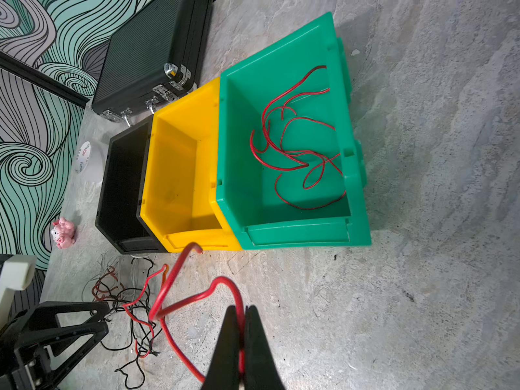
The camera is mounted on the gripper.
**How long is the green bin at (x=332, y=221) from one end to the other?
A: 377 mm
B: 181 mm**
B

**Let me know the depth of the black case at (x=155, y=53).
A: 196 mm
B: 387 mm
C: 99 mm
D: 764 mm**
B

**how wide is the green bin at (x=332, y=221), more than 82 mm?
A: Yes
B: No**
A

